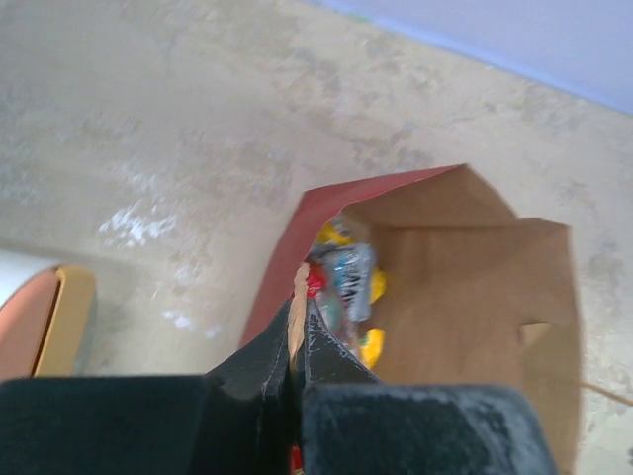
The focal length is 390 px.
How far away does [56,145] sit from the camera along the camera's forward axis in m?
0.416

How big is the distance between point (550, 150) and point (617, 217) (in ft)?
0.599

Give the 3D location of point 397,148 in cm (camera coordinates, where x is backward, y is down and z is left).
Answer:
(-55.0, -13.1, -10.8)

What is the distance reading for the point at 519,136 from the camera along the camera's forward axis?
2.052ft

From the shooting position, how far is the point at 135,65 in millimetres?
450

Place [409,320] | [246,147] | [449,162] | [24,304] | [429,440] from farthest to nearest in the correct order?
[449,162] → [246,147] → [409,320] → [24,304] → [429,440]

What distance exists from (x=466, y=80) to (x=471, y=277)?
430mm

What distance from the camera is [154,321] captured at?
429mm

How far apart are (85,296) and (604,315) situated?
75.6 cm

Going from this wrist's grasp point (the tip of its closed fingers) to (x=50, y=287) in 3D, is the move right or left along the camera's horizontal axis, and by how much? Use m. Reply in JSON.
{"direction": "left", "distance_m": 0.167}

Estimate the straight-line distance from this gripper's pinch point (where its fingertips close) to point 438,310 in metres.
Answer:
0.177

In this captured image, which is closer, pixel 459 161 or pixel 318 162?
pixel 318 162

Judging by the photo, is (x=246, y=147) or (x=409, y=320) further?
(x=246, y=147)

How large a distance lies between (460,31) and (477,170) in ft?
0.691

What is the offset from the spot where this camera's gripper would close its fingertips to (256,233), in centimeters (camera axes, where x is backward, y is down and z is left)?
(-32.7, -3.5, 7.2)

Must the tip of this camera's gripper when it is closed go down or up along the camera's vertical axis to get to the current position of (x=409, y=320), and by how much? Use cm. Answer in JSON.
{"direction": "down", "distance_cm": 3.5}

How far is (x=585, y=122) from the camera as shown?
0.677m

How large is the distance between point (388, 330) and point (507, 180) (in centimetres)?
43.1

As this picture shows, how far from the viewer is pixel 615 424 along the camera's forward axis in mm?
628

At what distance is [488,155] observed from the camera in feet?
1.969

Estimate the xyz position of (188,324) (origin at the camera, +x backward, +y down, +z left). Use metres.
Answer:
(-0.440, 0.095, 0.153)

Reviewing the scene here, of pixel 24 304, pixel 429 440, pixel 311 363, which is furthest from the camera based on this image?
pixel 24 304

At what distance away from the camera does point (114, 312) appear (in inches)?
16.42

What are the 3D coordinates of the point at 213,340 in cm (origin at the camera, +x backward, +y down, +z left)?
(-44.6, 11.6, 12.6)

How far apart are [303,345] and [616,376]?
0.766 meters

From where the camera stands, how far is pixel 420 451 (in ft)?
0.096

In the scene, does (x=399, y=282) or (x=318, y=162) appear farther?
(x=318, y=162)
